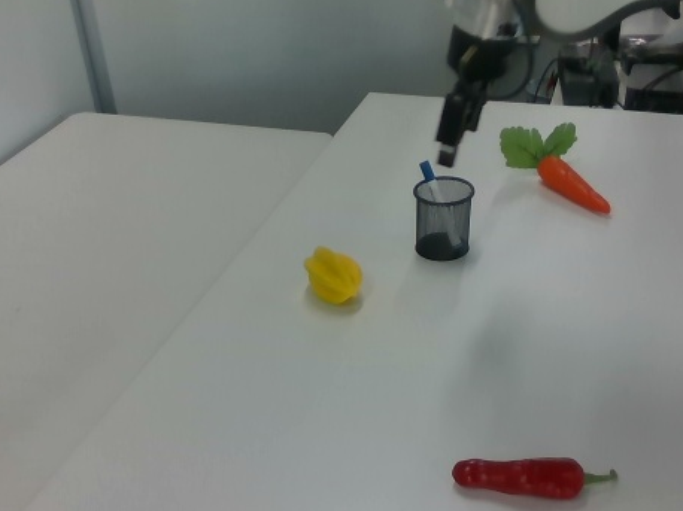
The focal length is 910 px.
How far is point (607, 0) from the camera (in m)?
0.85
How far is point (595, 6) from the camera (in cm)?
85.0
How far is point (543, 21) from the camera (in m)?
0.88
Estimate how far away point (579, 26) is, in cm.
86.8
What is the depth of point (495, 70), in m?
1.04
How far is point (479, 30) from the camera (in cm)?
99.5
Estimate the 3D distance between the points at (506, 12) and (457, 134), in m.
0.14
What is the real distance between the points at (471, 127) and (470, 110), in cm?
9.1
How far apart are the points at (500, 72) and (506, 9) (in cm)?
8.3
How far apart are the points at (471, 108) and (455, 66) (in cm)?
5.5
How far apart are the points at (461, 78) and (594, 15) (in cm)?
21.3
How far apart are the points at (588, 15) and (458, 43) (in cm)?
19.9
